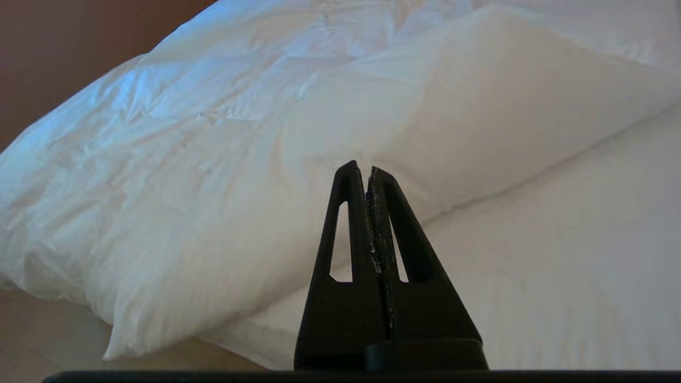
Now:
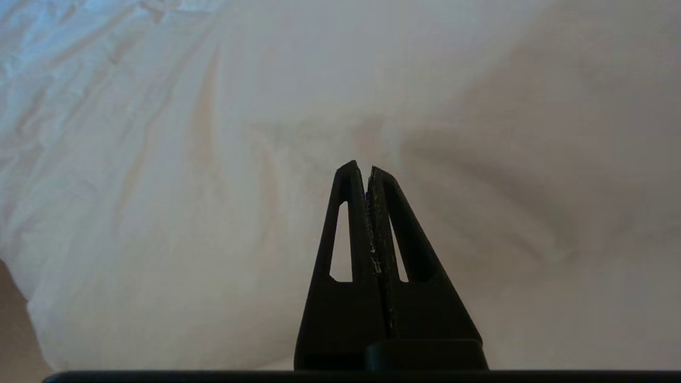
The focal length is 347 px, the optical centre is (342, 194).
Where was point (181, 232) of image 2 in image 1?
[263, 211]
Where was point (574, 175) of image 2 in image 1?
[437, 172]
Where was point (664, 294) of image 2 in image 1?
[489, 234]
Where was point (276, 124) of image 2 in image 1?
[317, 159]
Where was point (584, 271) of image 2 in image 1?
[458, 230]
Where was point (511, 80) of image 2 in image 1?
[411, 137]
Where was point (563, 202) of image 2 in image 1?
[435, 184]
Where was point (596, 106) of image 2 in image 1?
[439, 146]
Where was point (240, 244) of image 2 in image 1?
[298, 211]
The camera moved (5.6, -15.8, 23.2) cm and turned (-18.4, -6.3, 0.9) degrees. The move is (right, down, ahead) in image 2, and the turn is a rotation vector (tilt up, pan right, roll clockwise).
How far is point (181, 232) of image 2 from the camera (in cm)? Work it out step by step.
Match in image 1: (263, 211)
Lens distortion: small
Without the rotation = (263, 211) rotated by (18.4, 6.3, -0.9) degrees = (300, 99)
Parallax in y = 99 - 232 = -133 px
Pixels from centre = 99 - 194 = -95 px
Depth = (focal length × move down - pixels from centre × move ahead) / parallax = (347 × (-15.8) - (-95) × 23.2) / (-133) = (-5482.6 - (-2204)) / (-133) = -3278.6 / (-133) = 24.7 cm
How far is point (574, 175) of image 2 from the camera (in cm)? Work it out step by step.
Match in image 1: (437, 172)
Lens distortion: small
Without the rotation = (437, 172) rotated by (18.4, 6.3, -0.9) degrees = (488, 48)
Parallax in y = 48 - 175 = -127 px
Pixels from centre = 48 - 194 = -146 px
Depth = (focal length × move down - pixels from centre × move ahead) / parallax = (347 × (-15.8) - (-146) × 23.2) / (-127) = (-5482.6 - (-3387.2)) / (-127) = -2095.4 / (-127) = 16.5 cm
